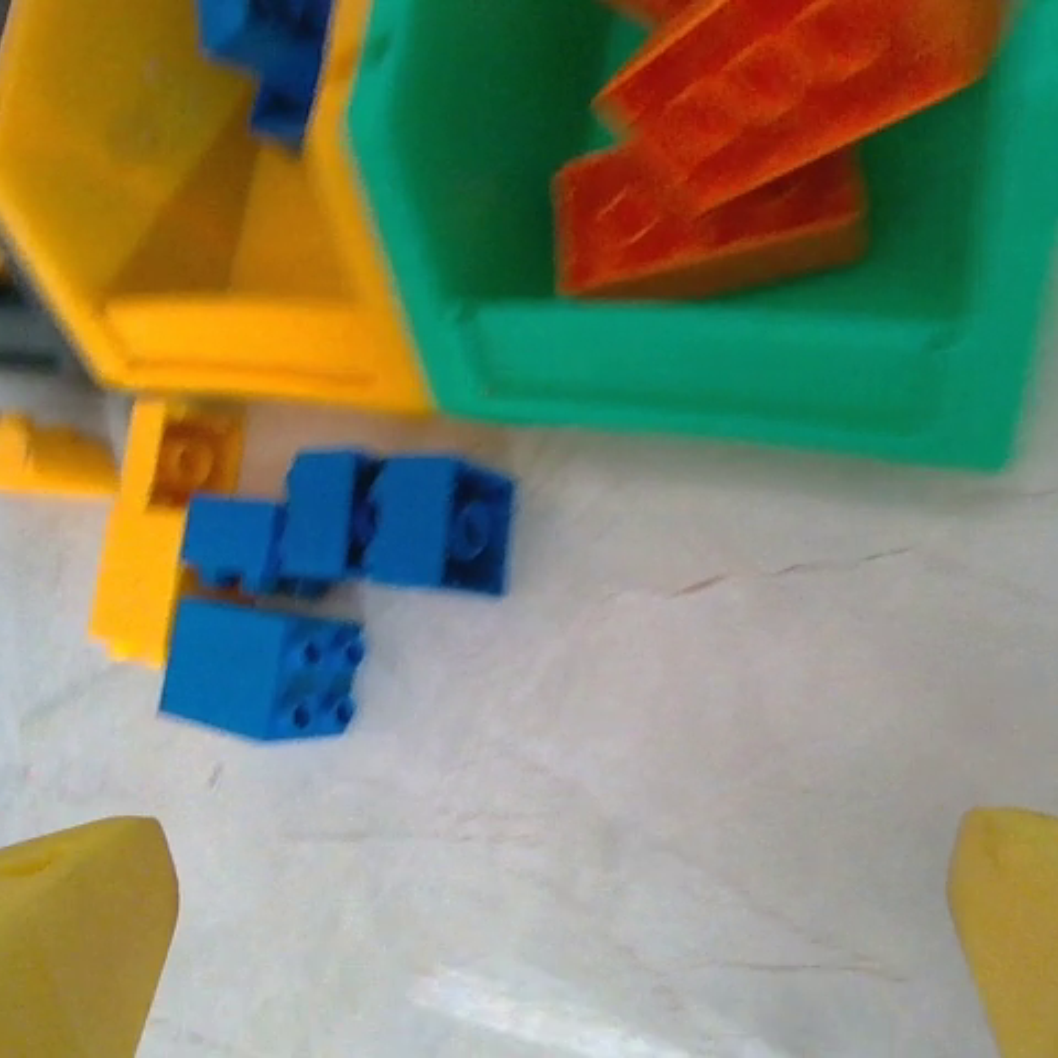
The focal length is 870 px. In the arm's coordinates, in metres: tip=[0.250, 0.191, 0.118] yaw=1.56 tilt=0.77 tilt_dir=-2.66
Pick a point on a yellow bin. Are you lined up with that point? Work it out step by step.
Yellow bin: pixel (228, 340)
Going straight down, the gripper lands at: (767, 782)
Gap right in the picture ≈ -0.118 m
Gap up in the picture ≈ 0.109 m
Picture right, in the arm's axes = (cos(yaw), sin(yaw)) = (cos(1.56), sin(1.56)) = (0.011, 1.000)
Picture up, in the arm's axes = (-sin(yaw), cos(yaw)) = (-1.000, 0.011)
Move = gap right × picture right + gap up × picture up = -0.118 × (0.011, 1.000) + 0.109 × (-1.000, 0.011) = (-0.110, -0.117) m
Target = tip + move = (0.250, 0.191) + (-0.110, -0.117) = (0.140, 0.074) m
Length of the move = √((-0.110)² + (-0.117)²) = 0.161 m
Lined up (within 0.02 m)? 0.161 ≥ 0.02, so no
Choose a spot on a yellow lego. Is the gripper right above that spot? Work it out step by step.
Yellow lego: pixel (133, 583)
Going straight down, the gripper lands at: (767, 782)
Gap right in the picture ≈ -0.165 m
Gap up in the picture ≈ 0.052 m
Picture right, in the arm's axes = (cos(yaw), sin(yaw)) = (cos(1.56), sin(1.56)) = (0.011, 1.000)
Picture up, in the arm's axes = (-sin(yaw), cos(yaw)) = (-1.000, 0.011)
Move = gap right × picture right + gap up × picture up = -0.165 × (0.011, 1.000) + 0.052 × (-1.000, 0.011) = (-0.054, -0.164) m
Target = tip + move = (0.250, 0.191) + (-0.054, -0.164) = (0.196, 0.027) m
Length of the move = √((-0.054)² + (-0.164)²) = 0.173 m
Lined up (within 0.02 m)? 0.173 ≥ 0.02, so no
